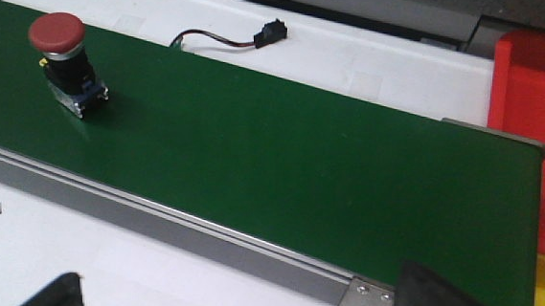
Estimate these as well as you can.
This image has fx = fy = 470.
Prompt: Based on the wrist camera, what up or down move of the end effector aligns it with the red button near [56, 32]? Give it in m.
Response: Around 0.048 m up, I think.

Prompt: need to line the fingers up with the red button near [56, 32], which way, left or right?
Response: I'd say left.

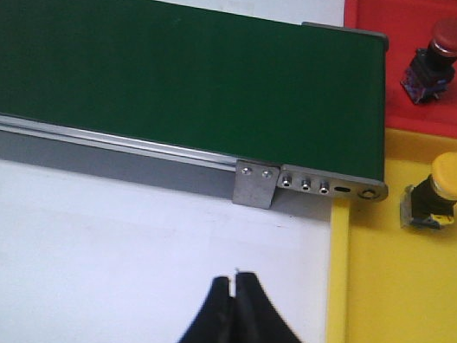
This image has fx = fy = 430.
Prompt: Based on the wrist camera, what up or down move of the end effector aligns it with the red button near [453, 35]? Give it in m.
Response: Around 0.067 m up, I think.

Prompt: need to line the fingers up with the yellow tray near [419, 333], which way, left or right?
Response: I'd say right.

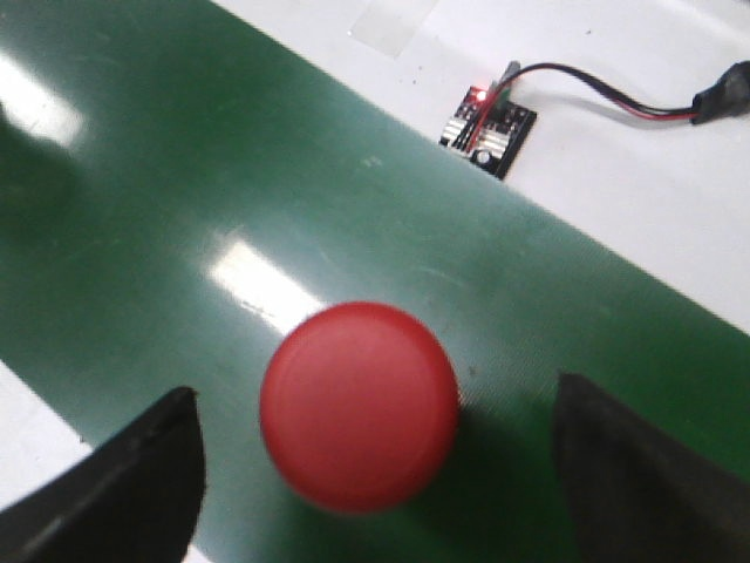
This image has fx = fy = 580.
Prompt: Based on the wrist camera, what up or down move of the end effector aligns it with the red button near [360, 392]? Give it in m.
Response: Around 0.008 m up, I think.

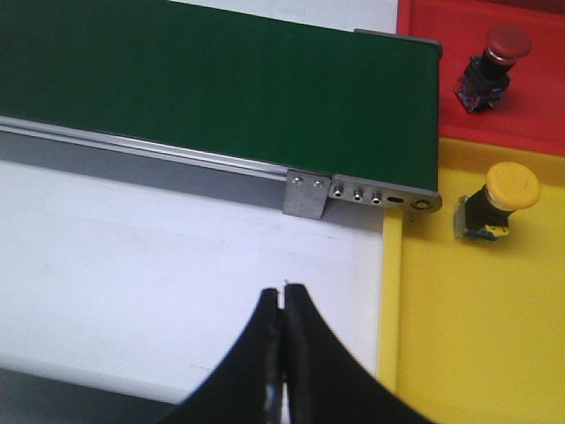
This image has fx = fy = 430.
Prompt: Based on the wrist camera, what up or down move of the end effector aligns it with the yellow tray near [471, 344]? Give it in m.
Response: Around 0.146 m down, I think.

